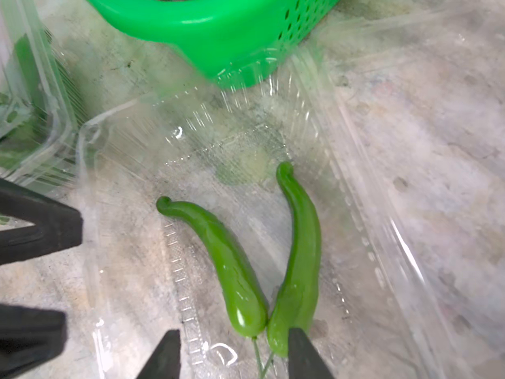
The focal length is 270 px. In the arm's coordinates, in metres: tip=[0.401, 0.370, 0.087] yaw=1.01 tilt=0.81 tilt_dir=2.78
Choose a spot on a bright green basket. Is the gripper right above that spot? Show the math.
Bright green basket: pixel (210, 24)
Where the gripper would land: (247, 336)
Error right in the picture ≈ -0.003 m
Error up in the picture ≈ 0.107 m
Picture right, in the arm's axes = (cos(yaw), sin(yaw)) = (cos(1.01), sin(1.01)) = (0.532, 0.847)
Picture up, in the arm's axes = (-sin(yaw), cos(yaw)) = (-0.847, 0.532)
Move = error right × picture right + error up × picture up = -0.003 × (0.532, 0.847) + 0.107 × (-0.847, 0.532) = (-0.092, 0.054) m
Target = tip + move = (0.401, 0.370) + (-0.092, 0.054) = (0.309, 0.424) m
Distance to move = √((-0.092)² + 0.054²) = 0.107 m
Lined up (within 0.02 m)? 0.107 ≥ 0.02, so no
